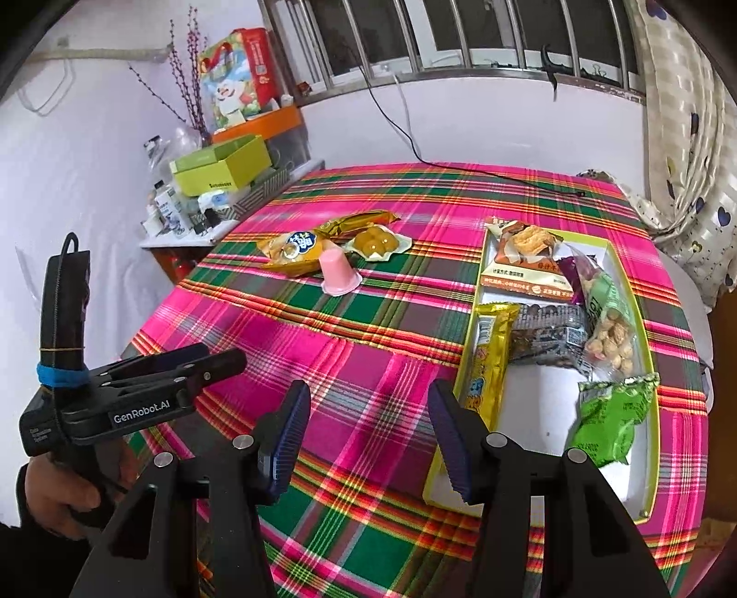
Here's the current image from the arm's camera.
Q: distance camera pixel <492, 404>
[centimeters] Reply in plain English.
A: It's roughly 16.2 cm from the lens.
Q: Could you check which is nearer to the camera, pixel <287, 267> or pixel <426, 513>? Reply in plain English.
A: Pixel <426, 513> is nearer the lens.
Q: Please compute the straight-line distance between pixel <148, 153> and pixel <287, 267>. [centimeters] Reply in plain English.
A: Close to 116.1 cm.
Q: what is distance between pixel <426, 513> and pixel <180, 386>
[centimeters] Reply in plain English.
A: ~16.3 cm
